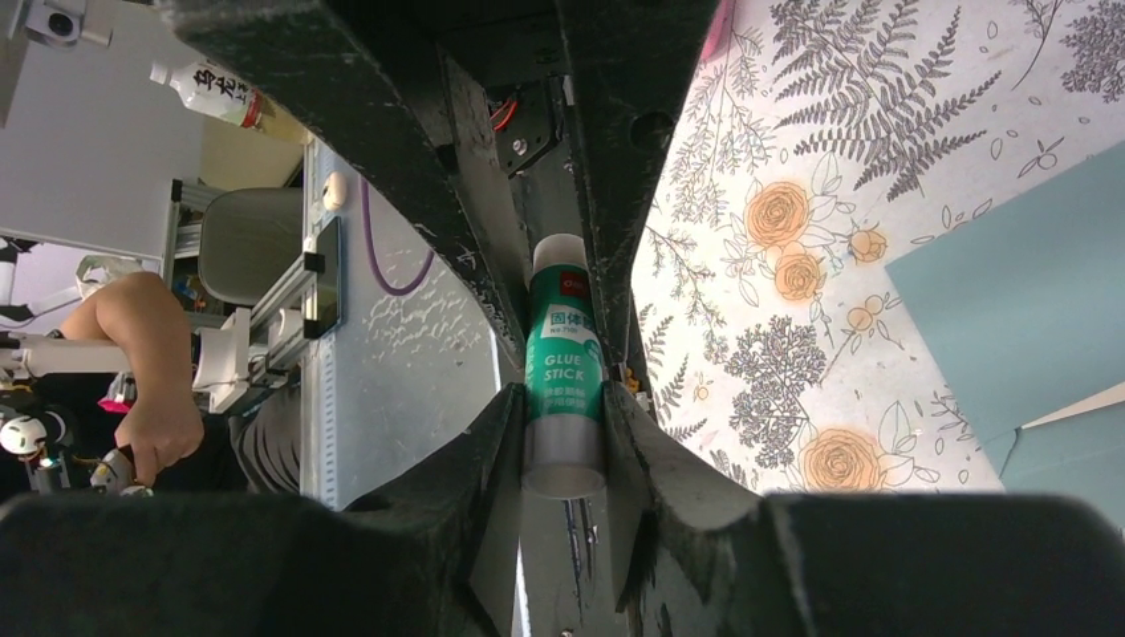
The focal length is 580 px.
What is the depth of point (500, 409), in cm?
12.0
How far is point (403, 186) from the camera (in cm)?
10.8
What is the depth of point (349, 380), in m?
0.721
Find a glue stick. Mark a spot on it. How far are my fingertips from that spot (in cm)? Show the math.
Where the fingertips would meet: at (564, 395), depth ≈ 14.9 cm
Glue stick: at (564, 457), depth ≈ 11.9 cm
Forward = object depth - fingertip depth = 11.9 - 14.9 = -3.0 cm
Right of the fingertips ≈ 0.0 cm
Down from the fingertips ≈ 0.9 cm
Straight-line distance = √(forward² + right² + down²) = √((-3.0)² + 0.0² + 0.9²) = 3.1 cm
